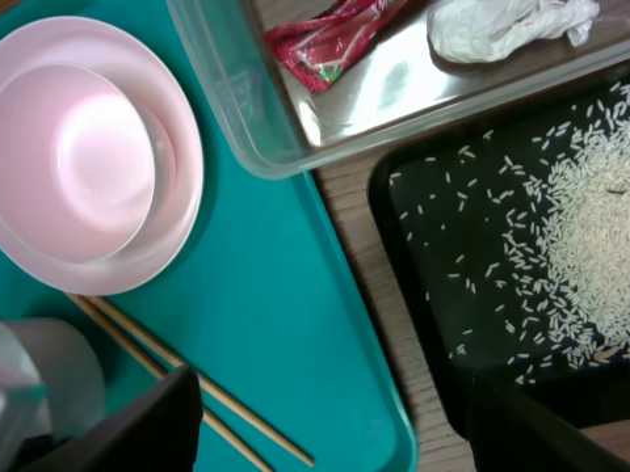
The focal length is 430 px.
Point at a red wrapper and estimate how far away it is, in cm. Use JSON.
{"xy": [316, 46], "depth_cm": 25.3}
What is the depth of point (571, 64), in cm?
16.4
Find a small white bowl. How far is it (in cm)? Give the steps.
Location: (66, 144)
Edge pixels: (33, 68), (102, 257)
Size in the image = √((102 - 33)² + (257 - 68)²) = 201 px
Physical size ≈ 12.8 cm
Depth = focal length · physical size / size in the image = 430 · 12.8 / 201 = 27.4 cm
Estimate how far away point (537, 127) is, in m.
0.25
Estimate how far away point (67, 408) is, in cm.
27.0
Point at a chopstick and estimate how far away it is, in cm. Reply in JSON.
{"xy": [101, 302], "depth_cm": 32.0}
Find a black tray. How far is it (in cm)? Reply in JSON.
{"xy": [629, 388], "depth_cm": 25.5}
